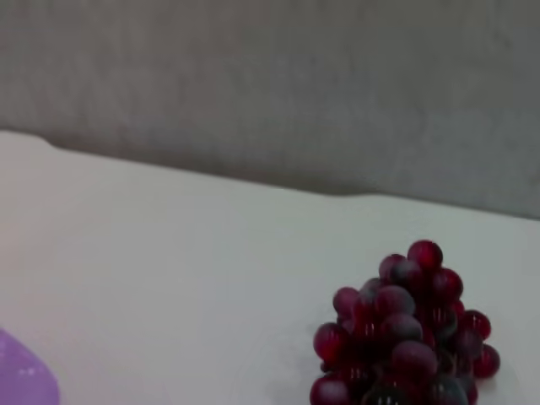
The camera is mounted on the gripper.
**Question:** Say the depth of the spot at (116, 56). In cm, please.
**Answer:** Estimated at 56 cm.

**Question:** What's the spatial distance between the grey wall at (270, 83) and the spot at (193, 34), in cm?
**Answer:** ~9 cm

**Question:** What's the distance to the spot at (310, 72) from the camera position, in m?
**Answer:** It's 0.49 m away.

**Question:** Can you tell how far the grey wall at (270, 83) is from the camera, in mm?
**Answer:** 512 mm from the camera.

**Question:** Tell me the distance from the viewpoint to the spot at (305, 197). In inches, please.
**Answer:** Roughly 20 in.

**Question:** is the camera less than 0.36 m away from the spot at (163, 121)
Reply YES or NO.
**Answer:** NO

